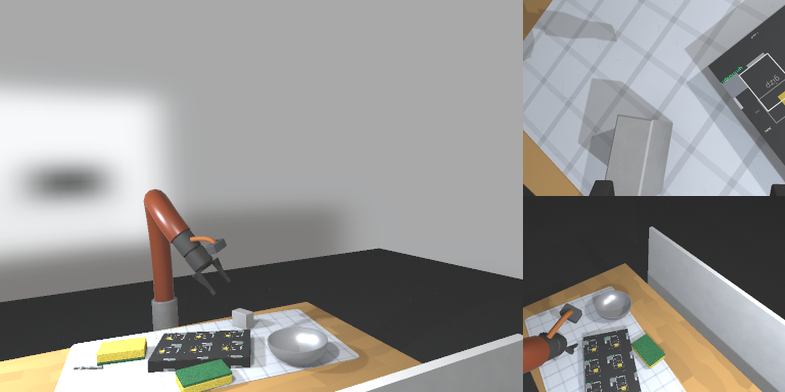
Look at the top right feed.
[request] how far is the block at x=638, y=157 in front of gripper along the direction its pointing
[reply] 3.5 inches.
[request] sideways move needed to align with the block at x=638, y=157?
[reply] Left: 1.6 inches.
